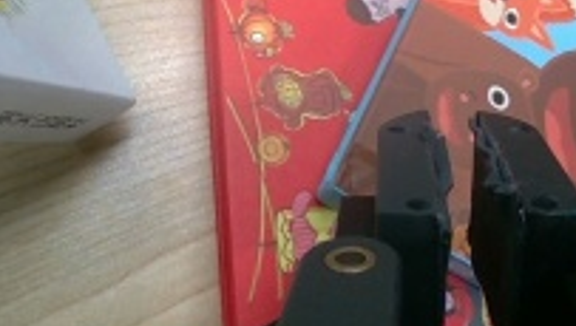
From the camera, how far is the surface at <279, 75>? Answer: 0.129 meters
From the camera, how far is the surface at <339, 109>? Answer: 0.131 meters
From the camera, how far is the red book at <282, 43>? Answer: 0.131 meters
From the camera, how far is the surface at <549, 182>? Answer: 0.077 meters
From the camera, how far is the surface at <336, 282>? Answer: 0.068 meters
From the camera, how far is the surface at <475, 52>? Answer: 0.126 meters
Measure how far the red book at <282, 43> and the surface at <336, 282> are from each other. Answer: 0.074 meters
closest to cam between the surface at <231, 216> and the surface at <421, 299>? Answer: the surface at <421, 299>
